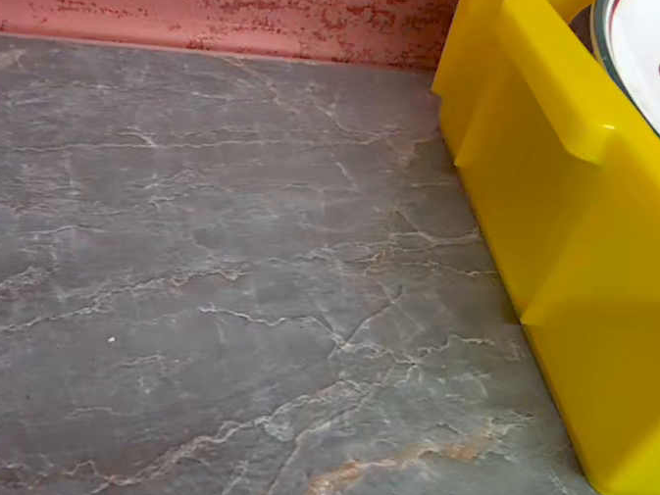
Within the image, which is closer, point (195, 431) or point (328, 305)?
point (195, 431)

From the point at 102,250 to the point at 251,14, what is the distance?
0.737 feet

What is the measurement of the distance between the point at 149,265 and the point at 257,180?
0.079 metres

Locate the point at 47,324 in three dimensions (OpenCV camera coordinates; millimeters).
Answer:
(-110, 28, 242)

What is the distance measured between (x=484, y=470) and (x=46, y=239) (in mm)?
191

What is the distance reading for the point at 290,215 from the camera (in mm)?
318

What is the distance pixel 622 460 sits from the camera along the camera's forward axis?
9.38 inches

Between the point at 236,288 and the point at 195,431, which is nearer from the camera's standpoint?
the point at 195,431

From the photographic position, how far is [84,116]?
1.104ft

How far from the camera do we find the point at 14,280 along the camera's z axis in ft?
0.827

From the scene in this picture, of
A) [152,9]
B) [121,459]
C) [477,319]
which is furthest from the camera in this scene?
[152,9]

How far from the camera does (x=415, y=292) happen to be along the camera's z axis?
0.302 metres

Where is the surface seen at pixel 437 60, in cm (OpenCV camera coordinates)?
(6.9, -12.2, 48.5)

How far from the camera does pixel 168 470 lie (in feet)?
0.710

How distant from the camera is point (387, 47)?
1.549ft

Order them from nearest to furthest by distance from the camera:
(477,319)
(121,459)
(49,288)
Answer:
(121,459), (49,288), (477,319)

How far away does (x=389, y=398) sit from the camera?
0.260 metres

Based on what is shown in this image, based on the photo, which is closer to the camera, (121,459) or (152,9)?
(121,459)

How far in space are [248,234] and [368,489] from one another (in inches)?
4.68

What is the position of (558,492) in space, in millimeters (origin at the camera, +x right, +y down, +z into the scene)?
(74, 77, 250)

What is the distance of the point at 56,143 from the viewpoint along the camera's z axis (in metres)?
0.316

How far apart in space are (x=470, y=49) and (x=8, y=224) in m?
0.236

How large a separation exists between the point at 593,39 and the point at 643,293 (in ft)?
0.335
